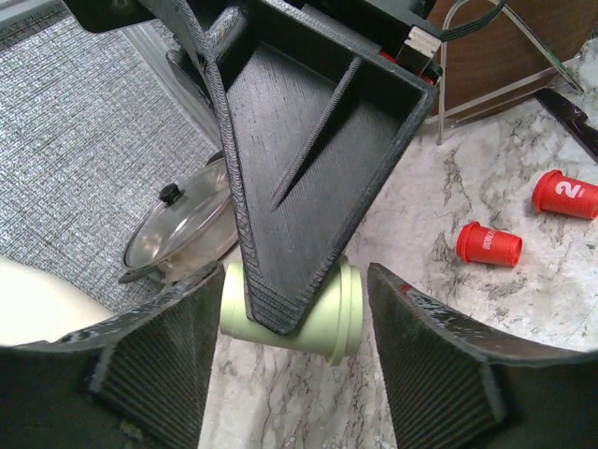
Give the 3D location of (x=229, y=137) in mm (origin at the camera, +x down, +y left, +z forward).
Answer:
(-26, 20, 108)

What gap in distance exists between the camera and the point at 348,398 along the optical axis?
298 mm

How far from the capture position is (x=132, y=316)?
90 millimetres

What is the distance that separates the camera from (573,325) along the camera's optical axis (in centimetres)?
24.2

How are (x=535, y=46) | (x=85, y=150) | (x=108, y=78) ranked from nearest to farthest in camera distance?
(x=535, y=46) → (x=85, y=150) → (x=108, y=78)

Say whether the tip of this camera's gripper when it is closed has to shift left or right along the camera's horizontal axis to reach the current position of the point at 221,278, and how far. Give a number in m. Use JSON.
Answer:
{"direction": "left", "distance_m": 0.023}

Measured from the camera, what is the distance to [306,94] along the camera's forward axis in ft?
0.38

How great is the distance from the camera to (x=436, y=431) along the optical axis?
74mm

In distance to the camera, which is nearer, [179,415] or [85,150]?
[179,415]

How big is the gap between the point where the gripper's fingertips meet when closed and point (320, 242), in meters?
0.04

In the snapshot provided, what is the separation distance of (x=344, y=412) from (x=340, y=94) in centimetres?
26.2

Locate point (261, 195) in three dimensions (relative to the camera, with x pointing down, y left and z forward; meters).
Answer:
(-0.009, 0.011, 0.110)

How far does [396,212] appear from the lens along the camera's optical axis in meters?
0.43

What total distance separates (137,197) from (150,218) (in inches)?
3.11

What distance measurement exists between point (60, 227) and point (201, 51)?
0.63 metres

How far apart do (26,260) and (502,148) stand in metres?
0.69

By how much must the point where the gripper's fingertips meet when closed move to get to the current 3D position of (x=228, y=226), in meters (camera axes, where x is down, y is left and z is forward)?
(-0.017, 0.103, 0.422)

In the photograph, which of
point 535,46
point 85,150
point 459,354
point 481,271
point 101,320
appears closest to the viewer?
point 459,354

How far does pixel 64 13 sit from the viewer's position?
25.69 inches

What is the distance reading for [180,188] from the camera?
66.7 centimetres

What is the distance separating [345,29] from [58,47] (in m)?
0.72

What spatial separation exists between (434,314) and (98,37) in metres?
0.83

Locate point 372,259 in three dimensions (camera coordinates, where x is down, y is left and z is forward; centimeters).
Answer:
(3.6, -8.0, 39.9)

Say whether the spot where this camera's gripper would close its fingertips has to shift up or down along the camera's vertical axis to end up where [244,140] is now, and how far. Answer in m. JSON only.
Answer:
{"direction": "up", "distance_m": 0.044}

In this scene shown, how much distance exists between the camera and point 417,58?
0.361 feet

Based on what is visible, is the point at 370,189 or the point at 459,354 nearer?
the point at 459,354

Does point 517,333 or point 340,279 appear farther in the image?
point 517,333
